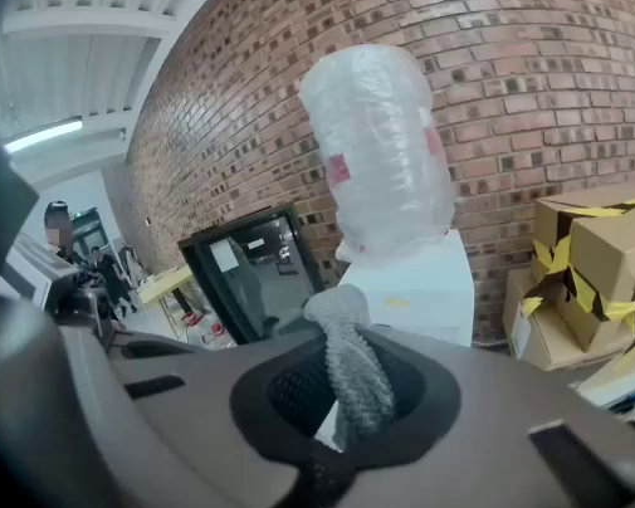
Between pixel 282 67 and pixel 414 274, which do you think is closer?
pixel 414 274

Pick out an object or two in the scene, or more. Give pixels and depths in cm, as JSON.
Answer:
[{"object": "cloth", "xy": [356, 370], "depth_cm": 8.3}]

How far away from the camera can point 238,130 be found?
0.797 m

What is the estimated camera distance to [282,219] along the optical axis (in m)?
0.695

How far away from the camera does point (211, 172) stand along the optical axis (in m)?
1.050

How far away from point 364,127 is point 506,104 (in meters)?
0.498

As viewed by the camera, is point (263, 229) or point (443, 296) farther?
point (263, 229)

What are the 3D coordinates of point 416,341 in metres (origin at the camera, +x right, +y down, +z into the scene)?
(0.043, 0.040, 0.075)

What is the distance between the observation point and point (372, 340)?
8.5cm

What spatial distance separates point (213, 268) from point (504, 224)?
1.022 metres

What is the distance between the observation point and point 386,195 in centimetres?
32.0

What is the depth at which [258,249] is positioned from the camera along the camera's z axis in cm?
70.1

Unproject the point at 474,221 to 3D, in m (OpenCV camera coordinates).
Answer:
(0.524, -0.096, 0.498)

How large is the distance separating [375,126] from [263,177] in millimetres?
702

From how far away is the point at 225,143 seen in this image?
881 millimetres

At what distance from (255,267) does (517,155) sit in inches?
38.19

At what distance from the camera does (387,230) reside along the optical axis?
1.166 ft

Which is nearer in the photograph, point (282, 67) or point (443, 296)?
point (443, 296)
